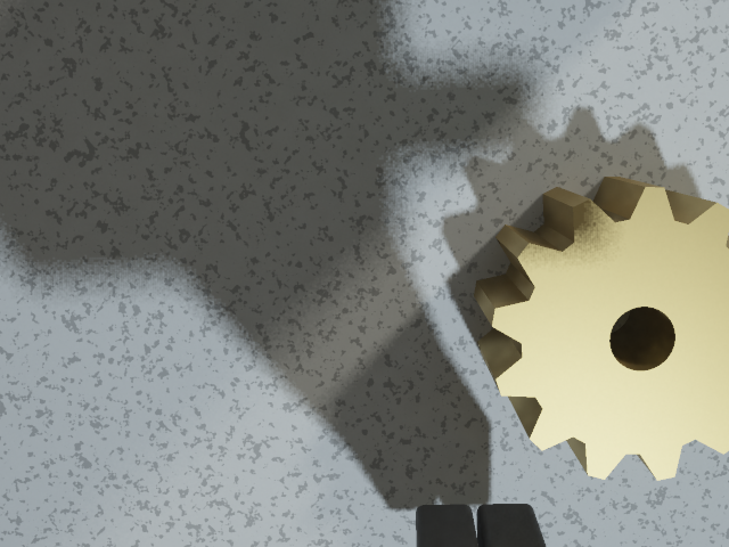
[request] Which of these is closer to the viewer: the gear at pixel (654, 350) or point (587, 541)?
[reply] Pretty sure it's the gear at pixel (654, 350).
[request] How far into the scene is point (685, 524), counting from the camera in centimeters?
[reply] Somewhere near 16 centimetres.
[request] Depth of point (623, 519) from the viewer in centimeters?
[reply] Around 16 centimetres.
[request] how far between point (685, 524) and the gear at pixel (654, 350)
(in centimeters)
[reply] It's about 4 centimetres.
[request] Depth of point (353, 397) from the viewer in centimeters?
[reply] Close to 16 centimetres.
